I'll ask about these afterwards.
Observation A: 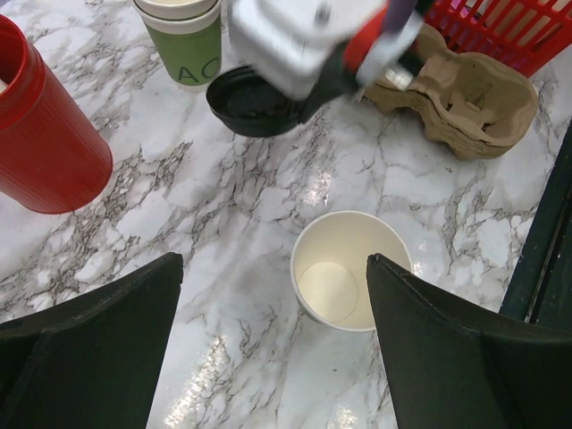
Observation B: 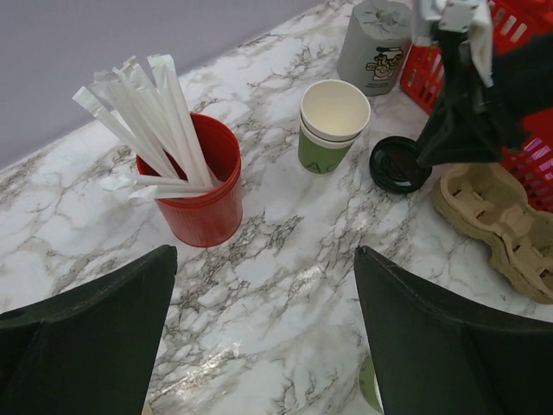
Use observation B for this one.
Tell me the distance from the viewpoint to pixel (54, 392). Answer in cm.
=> 7.0 centimetres.
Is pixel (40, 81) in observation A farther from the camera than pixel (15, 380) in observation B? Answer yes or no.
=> Yes.
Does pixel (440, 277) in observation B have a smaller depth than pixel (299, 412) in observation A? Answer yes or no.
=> No.
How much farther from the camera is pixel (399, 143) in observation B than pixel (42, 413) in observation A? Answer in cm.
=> 46.1 centimetres.
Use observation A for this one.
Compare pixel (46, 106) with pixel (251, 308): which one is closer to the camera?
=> Pixel (46, 106).
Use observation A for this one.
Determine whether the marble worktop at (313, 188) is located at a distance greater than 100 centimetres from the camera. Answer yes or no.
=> No.
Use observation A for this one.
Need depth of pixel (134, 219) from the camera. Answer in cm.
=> 36.4 centimetres.
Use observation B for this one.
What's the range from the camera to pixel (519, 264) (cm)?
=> 42.1 centimetres.
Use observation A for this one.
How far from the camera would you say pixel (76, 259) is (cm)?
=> 34.5 centimetres.
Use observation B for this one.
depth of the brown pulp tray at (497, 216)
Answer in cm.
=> 44.9 centimetres.
